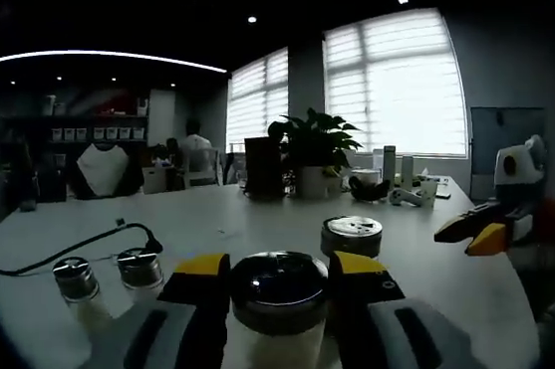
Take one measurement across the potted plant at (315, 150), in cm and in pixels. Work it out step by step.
Real size ≈ 30.2 cm
Edge pixels: (283, 164), (351, 136)
Size in pixels = √((351 − 283)² + (164 − 136)²) = 74 px
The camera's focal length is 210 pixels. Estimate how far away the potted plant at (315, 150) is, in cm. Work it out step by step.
Depth = focal length × real size / size in pixels = 210 × 30.2 / 74 = 85.7 cm
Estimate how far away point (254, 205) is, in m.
0.72
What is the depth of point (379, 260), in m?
0.30
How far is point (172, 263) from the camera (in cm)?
28.9
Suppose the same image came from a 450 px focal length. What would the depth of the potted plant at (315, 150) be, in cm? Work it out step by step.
Depth = focal length × real size / size in pixels = 450 × 30.2 / 74 = 183.6 cm
